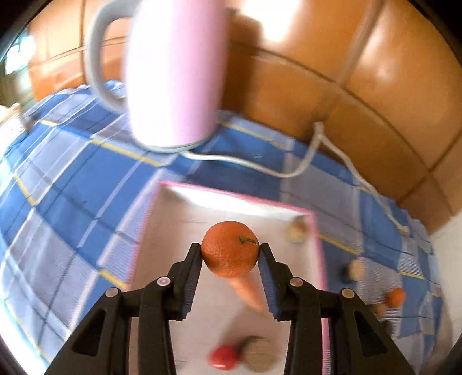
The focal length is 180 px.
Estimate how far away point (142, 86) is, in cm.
16.2
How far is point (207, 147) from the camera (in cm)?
26.8
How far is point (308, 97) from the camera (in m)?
0.29
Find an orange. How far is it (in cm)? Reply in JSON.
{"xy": [230, 245], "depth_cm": 10.2}
